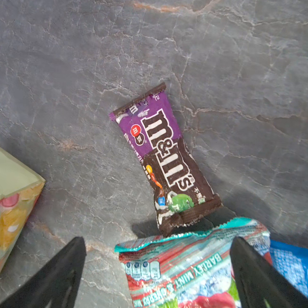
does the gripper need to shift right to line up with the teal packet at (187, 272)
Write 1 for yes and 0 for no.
1
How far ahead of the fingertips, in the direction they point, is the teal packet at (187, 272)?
17mm.
